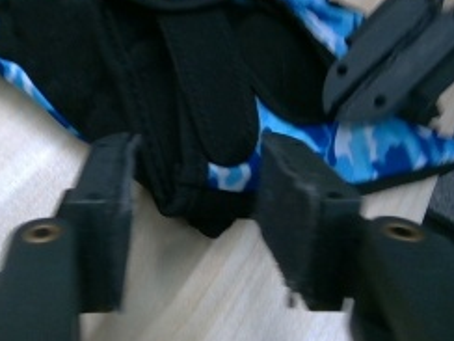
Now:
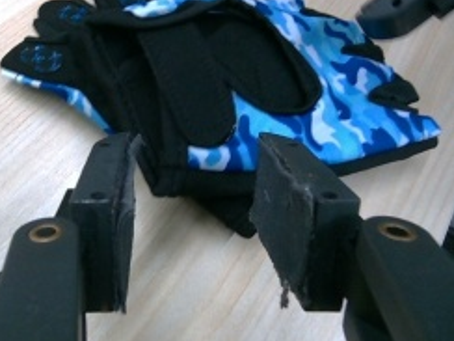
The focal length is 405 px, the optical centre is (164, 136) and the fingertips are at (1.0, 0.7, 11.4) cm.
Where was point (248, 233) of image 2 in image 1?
[211, 232]
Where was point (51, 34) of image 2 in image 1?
out of view
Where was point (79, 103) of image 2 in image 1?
[17, 79]
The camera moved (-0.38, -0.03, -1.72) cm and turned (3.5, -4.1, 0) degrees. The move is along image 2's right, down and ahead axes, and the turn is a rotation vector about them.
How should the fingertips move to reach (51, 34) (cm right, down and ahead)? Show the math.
Same point in image 1: out of view, so can't triangulate
Depth ≈ 16.2 cm
Right of the camera = (x - centre x) × depth / focal length = (51 - 164) × 16.2 / 405 = -4.5 cm
Down from the camera = (y - centre y) × depth / focal length = (34 - 136) × 16.2 / 405 = -4.1 cm
Offset = (right, down, depth) - fingertips = (-4.5, -4.1, 16.2) - (1.0, 0.7, 11.4) = (-5.5, -4.8, 4.8) cm
If I closed now, would that point be between the fingertips? no
